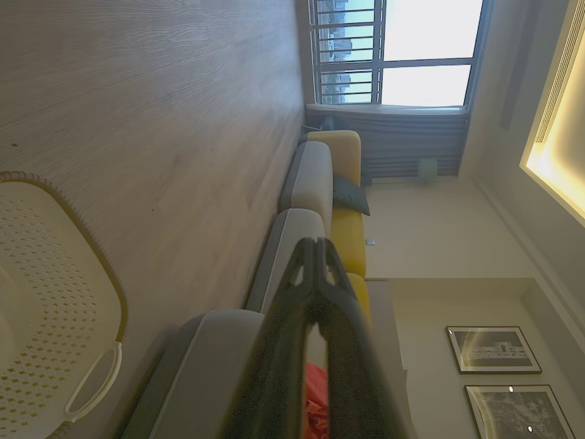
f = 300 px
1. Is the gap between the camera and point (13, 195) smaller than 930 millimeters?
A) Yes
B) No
A
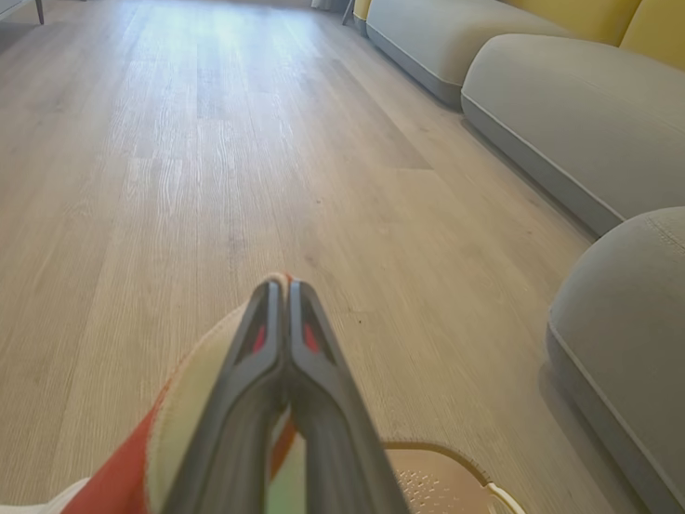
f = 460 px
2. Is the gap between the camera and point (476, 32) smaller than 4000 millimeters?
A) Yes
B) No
A
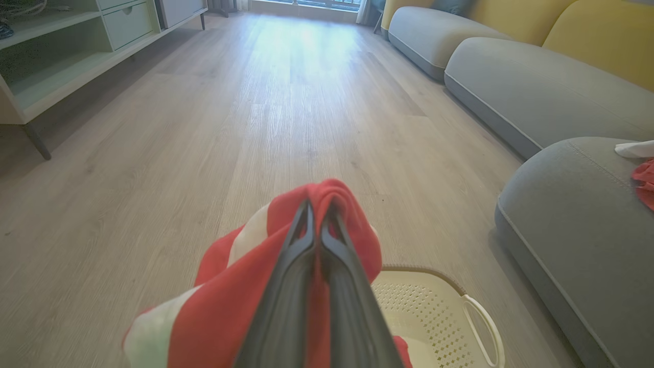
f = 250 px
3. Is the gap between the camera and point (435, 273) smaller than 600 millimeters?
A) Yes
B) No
A
